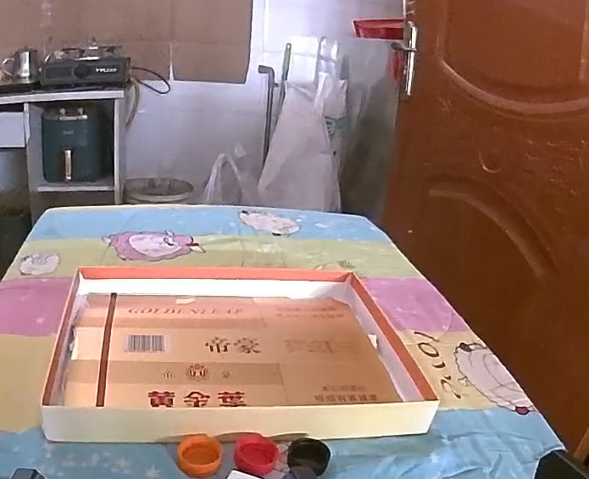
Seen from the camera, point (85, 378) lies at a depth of 15.1 inches.
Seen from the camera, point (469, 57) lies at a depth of 38.8 inches.
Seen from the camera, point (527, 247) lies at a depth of 33.1 inches.
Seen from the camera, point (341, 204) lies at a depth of 77.1 inches.
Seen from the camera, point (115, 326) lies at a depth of 18.1 inches.
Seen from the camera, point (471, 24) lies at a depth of 37.8 inches.
